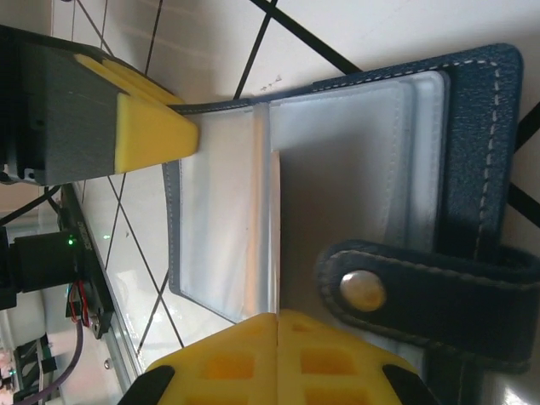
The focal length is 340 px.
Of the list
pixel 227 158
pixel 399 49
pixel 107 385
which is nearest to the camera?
pixel 399 49

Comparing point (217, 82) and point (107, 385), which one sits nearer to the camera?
point (217, 82)

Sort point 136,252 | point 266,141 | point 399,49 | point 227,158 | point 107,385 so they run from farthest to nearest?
point 107,385 → point 136,252 → point 227,158 → point 266,141 → point 399,49

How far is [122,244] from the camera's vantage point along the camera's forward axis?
30.1 centimetres

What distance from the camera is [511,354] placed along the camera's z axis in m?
0.060

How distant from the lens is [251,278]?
0.134 meters

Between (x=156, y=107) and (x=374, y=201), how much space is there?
0.345ft

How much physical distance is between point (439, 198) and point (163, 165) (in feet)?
0.528

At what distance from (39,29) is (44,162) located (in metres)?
0.441

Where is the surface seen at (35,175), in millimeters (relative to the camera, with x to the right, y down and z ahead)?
(-109, -12, 154)

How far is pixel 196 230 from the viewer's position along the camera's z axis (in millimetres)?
168

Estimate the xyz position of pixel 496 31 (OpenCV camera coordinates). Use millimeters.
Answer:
(52, -40, 78)

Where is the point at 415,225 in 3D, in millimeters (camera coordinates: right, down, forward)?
(35, 6, 81)

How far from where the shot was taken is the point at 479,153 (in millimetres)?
71

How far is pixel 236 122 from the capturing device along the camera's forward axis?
0.147m

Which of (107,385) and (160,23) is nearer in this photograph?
(160,23)

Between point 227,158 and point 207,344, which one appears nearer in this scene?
point 207,344

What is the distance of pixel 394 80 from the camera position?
3.35 inches

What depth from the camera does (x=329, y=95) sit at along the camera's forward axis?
0.342ft

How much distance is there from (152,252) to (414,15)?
0.220 meters

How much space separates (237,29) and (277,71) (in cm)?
3.5

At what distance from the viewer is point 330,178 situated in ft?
0.335

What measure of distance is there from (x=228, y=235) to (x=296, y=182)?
0.158ft
